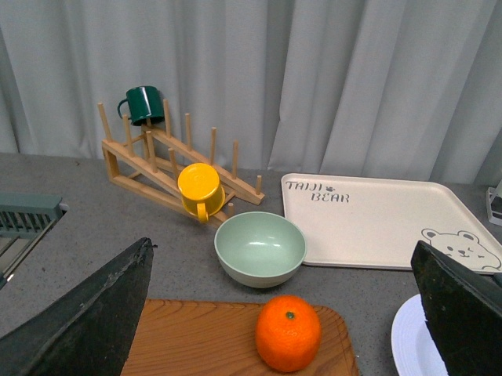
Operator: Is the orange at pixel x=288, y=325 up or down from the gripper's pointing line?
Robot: It's down in the gripper's frame.
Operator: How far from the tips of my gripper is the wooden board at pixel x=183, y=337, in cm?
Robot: 32.9 centimeters, roughly.
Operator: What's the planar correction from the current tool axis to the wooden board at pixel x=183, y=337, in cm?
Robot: You'd move 9.0 centimeters left and 27.3 centimeters down.
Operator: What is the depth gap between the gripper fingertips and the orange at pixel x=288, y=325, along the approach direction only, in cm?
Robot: Close to 13.3 centimeters.
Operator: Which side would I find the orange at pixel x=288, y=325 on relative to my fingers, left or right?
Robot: Right.
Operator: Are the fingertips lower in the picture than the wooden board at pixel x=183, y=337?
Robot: No.
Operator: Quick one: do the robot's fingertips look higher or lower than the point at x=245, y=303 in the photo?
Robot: The robot's fingertips are higher in the photo.
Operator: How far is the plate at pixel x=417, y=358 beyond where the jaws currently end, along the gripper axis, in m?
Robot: The plate at pixel x=417, y=358 is 0.132 meters ahead.
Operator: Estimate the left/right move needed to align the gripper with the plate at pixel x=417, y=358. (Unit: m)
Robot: 0.180 meters right, approximately.
